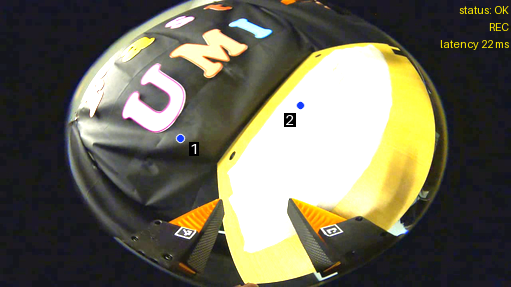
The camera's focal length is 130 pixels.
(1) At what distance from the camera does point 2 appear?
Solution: Roughly 15.2 inches
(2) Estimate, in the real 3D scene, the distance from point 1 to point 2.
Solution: Roughly 22.6 inches
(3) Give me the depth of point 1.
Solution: Roughly 22.3 inches
